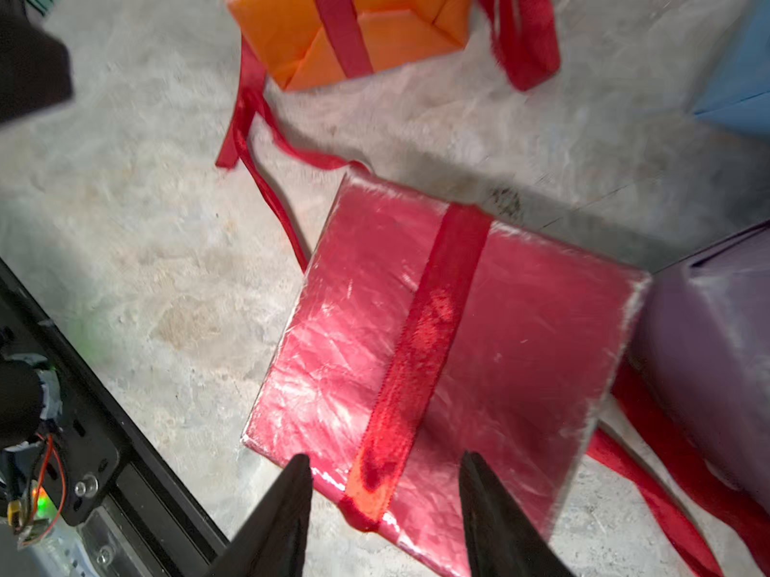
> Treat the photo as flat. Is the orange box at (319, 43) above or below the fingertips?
above
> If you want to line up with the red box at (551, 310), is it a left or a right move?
right
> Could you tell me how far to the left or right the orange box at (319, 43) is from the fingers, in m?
left by 0.039
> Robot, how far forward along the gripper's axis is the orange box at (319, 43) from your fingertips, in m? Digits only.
0.181
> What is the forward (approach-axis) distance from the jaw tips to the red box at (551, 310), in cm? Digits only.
4.7
